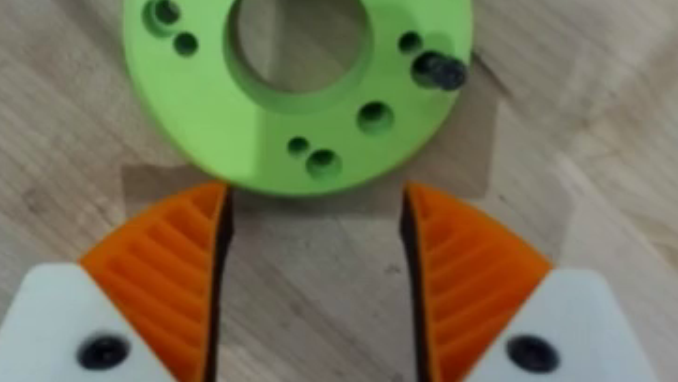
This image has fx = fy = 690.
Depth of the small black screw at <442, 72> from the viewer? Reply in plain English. The small black screw at <442, 72> lies at roughly 17.2 cm from the camera.
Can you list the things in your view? I can see a lime-green ring with a black screw-like piece in it, a wooden surface, and my orange and white gripper fingers.
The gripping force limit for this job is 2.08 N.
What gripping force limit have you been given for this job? My gripping force limit for this job is 2.08 N.
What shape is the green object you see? It is a flat, round ring with a large circular hole in the middle.
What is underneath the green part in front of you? A wooden surface.
